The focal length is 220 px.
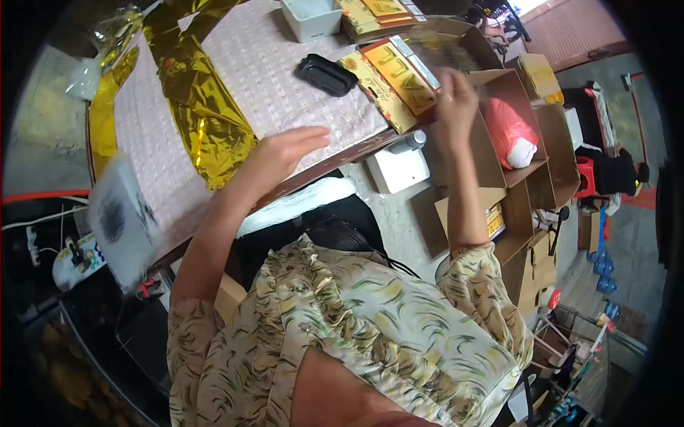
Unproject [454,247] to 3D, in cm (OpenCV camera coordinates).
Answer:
(21.9, 6.5, 36.5)

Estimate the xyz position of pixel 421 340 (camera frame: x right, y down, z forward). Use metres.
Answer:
(0.082, 0.124, 0.177)

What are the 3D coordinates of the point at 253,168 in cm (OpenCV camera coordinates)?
(-11.4, -6.1, 28.0)

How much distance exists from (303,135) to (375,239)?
1.154 feet

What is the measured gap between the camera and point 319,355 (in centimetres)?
18.3

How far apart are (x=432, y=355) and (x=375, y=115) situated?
384 millimetres

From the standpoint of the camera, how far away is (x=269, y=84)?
0.36m

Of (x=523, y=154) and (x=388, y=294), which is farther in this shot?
(x=523, y=154)

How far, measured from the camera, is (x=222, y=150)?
35.9cm

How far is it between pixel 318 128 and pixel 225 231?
0.671 ft

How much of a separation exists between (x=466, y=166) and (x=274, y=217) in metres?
0.45

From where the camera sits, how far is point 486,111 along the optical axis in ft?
2.40

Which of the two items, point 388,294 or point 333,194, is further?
point 333,194

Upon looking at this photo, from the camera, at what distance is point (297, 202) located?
55.8cm

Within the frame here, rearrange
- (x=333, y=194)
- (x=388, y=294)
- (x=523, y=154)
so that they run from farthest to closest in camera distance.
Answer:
1. (x=523, y=154)
2. (x=333, y=194)
3. (x=388, y=294)

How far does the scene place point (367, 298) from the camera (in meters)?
0.22

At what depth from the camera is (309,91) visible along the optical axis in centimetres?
36.9

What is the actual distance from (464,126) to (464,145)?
0.105 feet

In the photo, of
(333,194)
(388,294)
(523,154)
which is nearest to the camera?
(388,294)

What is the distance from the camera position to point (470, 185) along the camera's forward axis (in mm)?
324

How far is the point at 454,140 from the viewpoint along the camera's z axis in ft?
0.99

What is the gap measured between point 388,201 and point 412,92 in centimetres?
78.9
